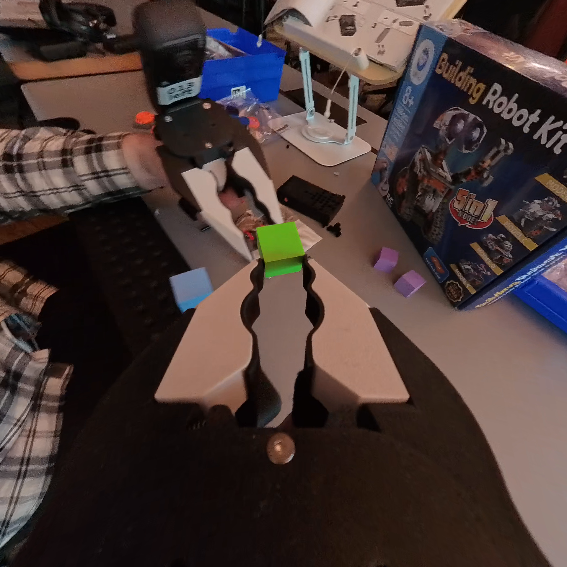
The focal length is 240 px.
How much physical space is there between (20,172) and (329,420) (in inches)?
17.35

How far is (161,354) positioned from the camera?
0.074m

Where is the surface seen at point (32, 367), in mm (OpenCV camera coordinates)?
(-318, 106, 301)

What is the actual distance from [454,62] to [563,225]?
0.223 metres

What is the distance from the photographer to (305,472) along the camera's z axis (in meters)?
0.046

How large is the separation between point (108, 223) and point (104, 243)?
0.038 metres

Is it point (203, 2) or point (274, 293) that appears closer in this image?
point (274, 293)

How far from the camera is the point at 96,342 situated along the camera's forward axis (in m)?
0.352

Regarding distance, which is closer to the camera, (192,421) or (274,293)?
(192,421)

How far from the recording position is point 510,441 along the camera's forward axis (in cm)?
25.1

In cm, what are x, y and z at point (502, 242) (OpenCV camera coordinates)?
(23.6, -4.5, 25.7)

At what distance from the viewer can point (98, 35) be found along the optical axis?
0.669 meters

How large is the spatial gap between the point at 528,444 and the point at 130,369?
38.0 centimetres

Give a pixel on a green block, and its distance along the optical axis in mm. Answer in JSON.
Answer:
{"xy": [280, 249], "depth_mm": 143}

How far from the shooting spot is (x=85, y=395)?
1.068 ft

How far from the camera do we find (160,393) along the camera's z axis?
0.208 feet

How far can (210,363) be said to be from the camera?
71 millimetres

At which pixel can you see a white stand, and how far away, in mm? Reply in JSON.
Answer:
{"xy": [328, 135], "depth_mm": 563}

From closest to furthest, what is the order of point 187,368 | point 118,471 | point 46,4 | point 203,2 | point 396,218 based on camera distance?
1. point 118,471
2. point 187,368
3. point 396,218
4. point 46,4
5. point 203,2
